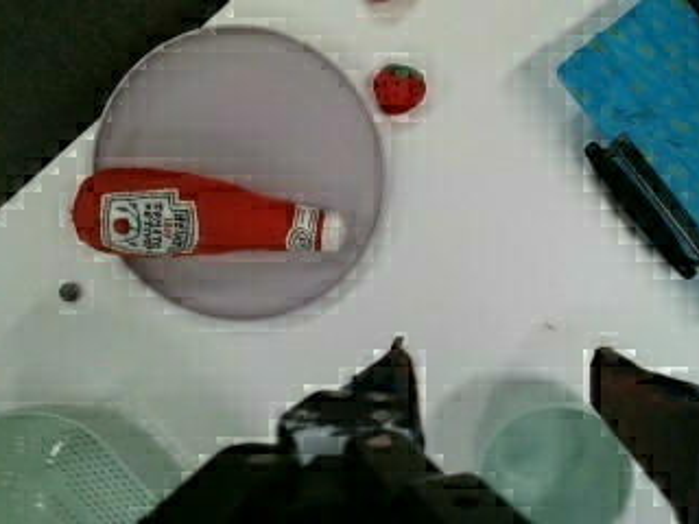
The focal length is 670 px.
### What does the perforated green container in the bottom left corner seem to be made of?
Green plastic

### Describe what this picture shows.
A dark gripper reaches over a white table holding a red ketchup bottle on a round grey plate, a small strawberry, a blue patterned item beside a black object, and two pale green containers.

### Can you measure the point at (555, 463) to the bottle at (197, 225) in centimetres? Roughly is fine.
36

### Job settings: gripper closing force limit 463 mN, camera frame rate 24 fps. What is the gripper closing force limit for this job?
463 mN

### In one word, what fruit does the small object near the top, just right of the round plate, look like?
Strawberry

